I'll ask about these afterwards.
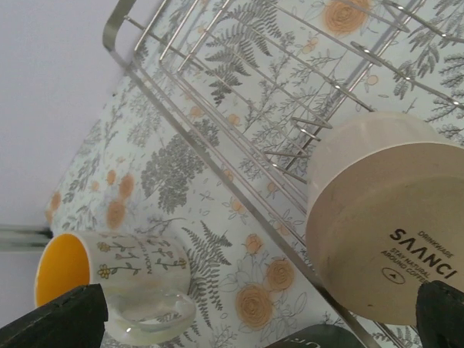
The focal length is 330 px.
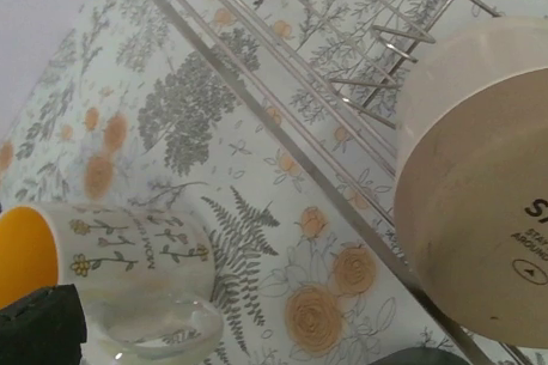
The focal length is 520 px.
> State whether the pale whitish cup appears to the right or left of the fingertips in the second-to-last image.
Right.
